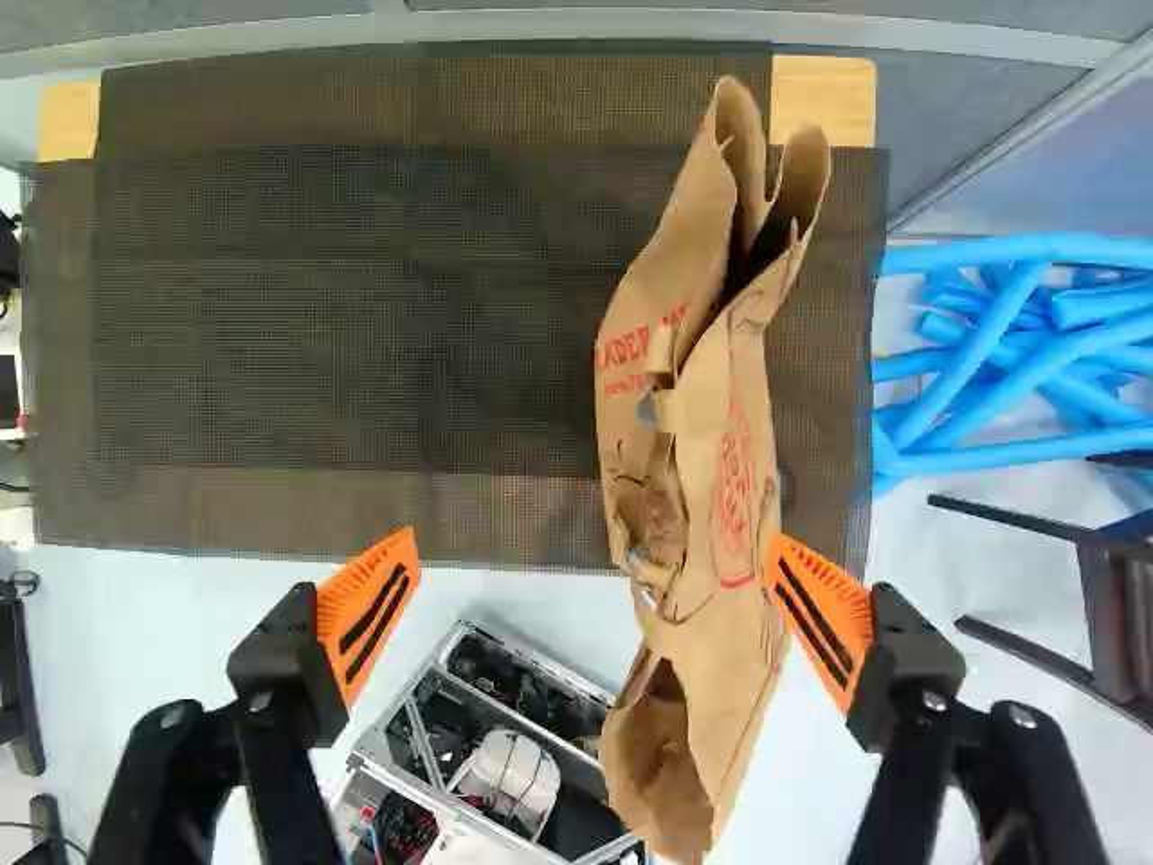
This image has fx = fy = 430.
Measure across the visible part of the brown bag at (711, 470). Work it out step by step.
Real span ≈ 19.3 cm
Opposite edges: (601, 460), (776, 476)
Span in pixels = √((776 − 601)² + (476 − 460)²) = 176 px
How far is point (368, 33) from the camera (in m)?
0.496
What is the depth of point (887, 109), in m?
0.591
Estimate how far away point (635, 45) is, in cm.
49.2
